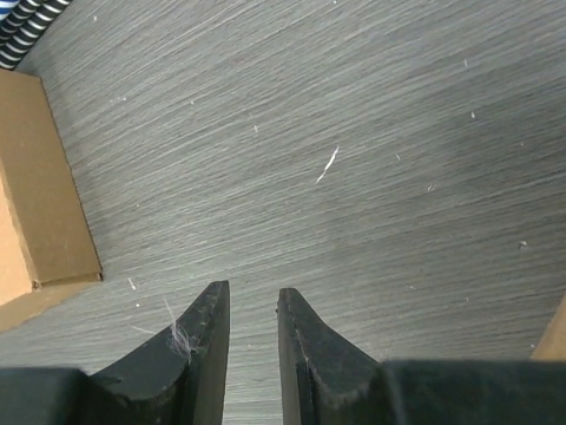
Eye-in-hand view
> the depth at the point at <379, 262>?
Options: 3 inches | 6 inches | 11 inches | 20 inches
11 inches
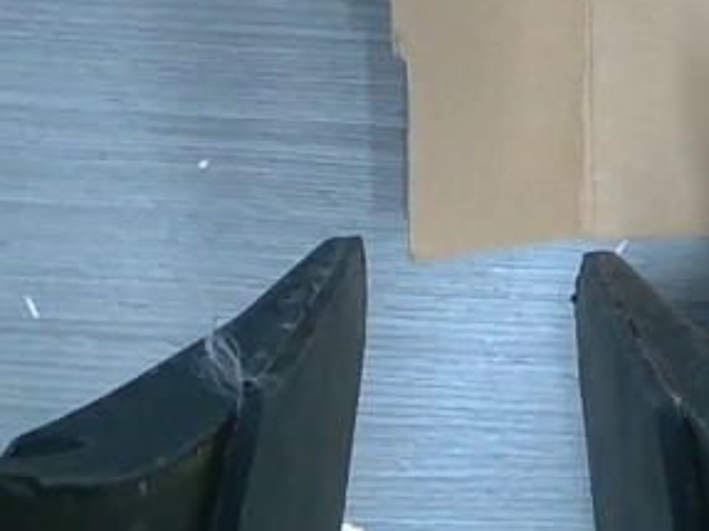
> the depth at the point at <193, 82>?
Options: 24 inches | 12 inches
12 inches
